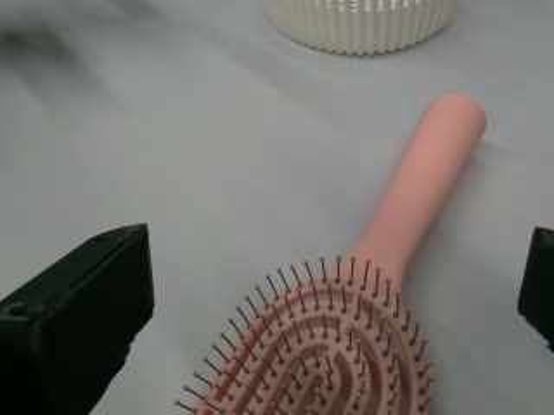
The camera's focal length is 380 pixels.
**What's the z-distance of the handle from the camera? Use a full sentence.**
From where the picture was taken, the handle is about 15.4 centimeters away.

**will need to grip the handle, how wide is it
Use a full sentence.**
Edge to edge, the handle spans 2.4 centimeters.

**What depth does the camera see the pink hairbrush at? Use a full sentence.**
Judging by eye, the pink hairbrush is 13.1 centimeters from the camera.

